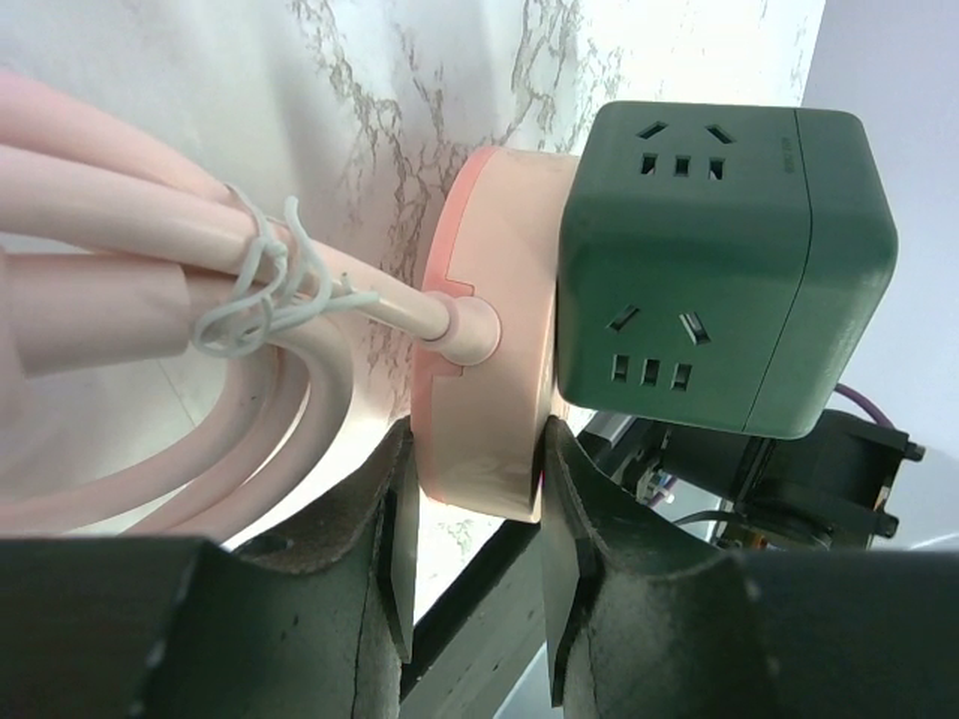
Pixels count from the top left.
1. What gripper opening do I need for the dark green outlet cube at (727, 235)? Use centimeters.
5.8 centimeters
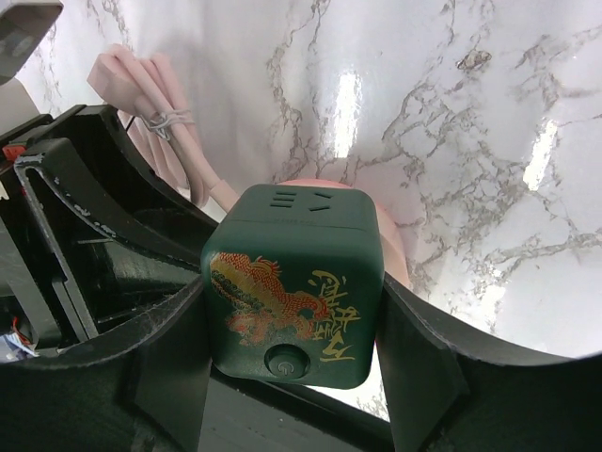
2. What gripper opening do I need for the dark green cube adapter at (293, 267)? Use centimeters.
5.5 centimeters
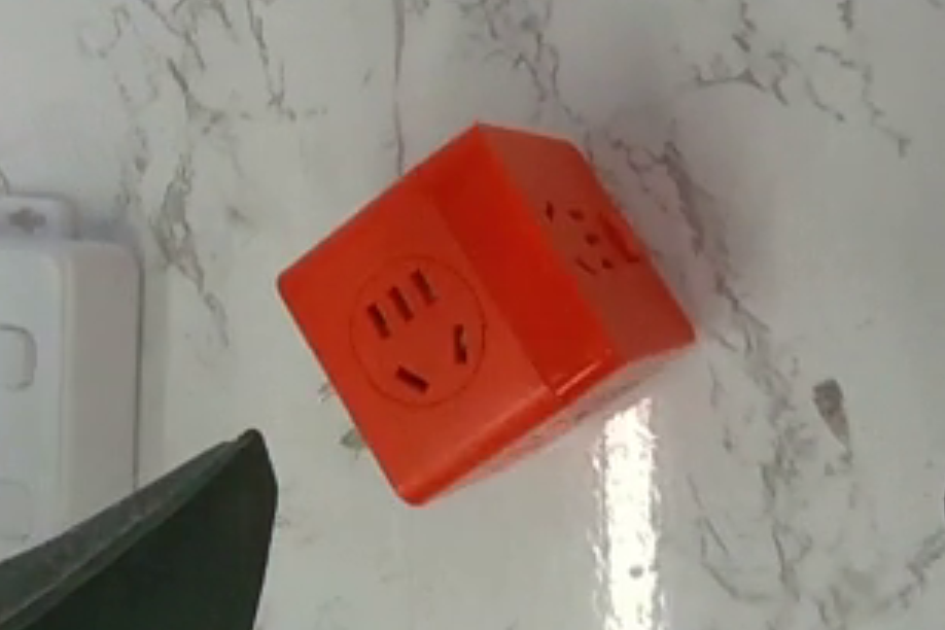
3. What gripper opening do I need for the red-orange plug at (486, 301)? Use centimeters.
7.5 centimeters
